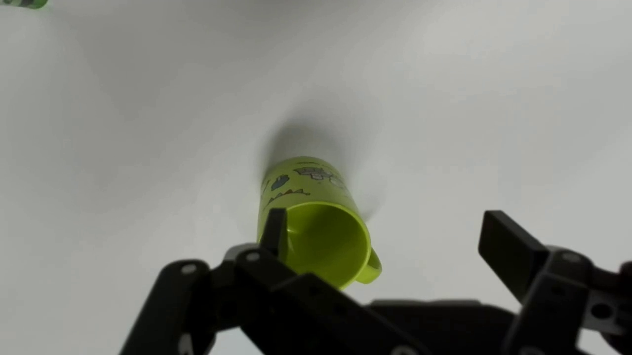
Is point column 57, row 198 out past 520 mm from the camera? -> No.
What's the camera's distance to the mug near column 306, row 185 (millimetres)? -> Around 271 mm.
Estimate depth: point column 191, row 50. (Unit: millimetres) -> Around 286 mm.
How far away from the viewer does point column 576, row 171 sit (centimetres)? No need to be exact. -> Around 37 cm.
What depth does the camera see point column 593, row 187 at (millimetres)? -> Around 383 mm.
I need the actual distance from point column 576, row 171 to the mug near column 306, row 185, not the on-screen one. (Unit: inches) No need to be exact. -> Around 11 in.
